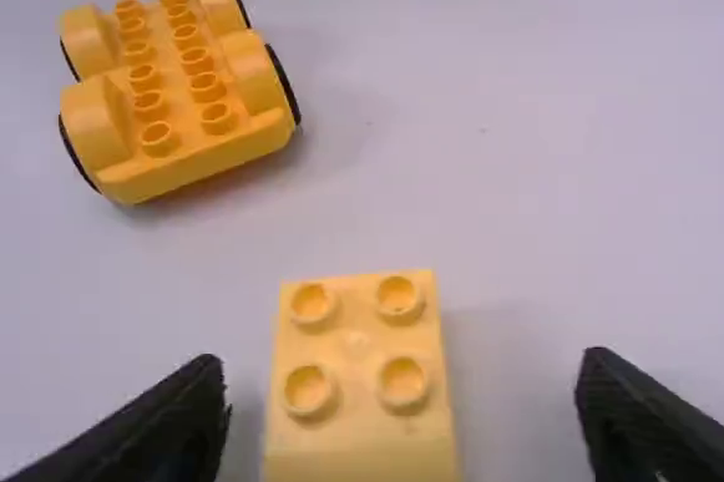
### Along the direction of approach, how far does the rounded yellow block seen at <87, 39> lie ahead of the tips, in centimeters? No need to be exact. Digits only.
9

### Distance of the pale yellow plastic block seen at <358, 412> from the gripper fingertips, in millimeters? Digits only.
16

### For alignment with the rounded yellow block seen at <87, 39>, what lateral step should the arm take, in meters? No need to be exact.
left 0.10

